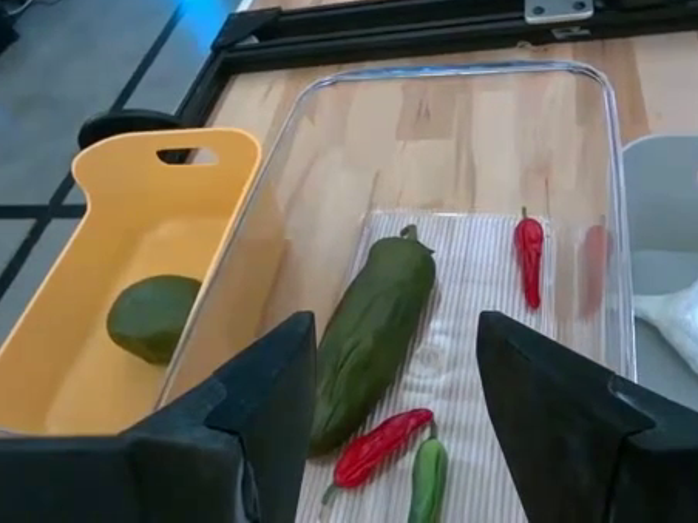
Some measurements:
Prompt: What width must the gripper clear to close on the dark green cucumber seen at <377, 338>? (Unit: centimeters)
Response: 4.5 cm

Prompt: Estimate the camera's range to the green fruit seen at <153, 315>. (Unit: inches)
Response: 11.1 in

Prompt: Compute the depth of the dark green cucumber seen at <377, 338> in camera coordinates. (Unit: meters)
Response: 0.253 m

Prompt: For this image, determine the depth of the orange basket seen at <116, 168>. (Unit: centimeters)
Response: 33.9 cm

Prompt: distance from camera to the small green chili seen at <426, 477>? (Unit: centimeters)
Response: 22.5 cm

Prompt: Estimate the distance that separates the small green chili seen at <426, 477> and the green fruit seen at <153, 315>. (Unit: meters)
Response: 0.171 m

